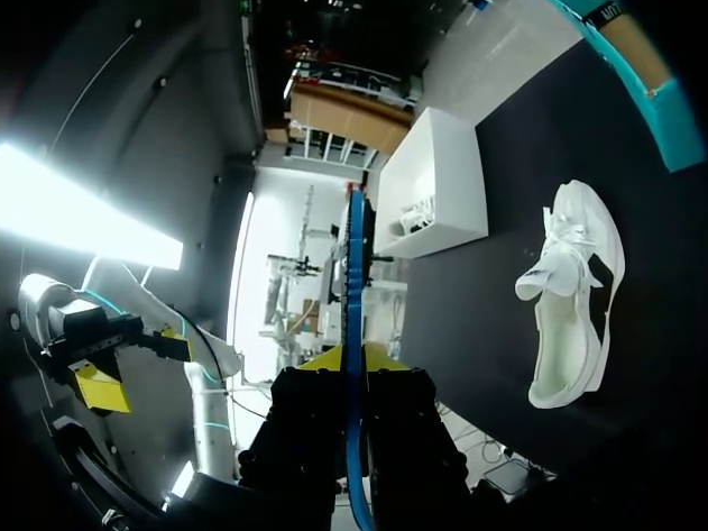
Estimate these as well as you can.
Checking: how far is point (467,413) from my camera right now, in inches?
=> 15.7 in from the camera.
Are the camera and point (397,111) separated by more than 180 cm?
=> Yes
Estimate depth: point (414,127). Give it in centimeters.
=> Close to 52.7 cm.
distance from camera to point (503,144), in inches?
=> About 15.4 in.
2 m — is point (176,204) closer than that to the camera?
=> No
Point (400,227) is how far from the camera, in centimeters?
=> It's 72.1 cm away.
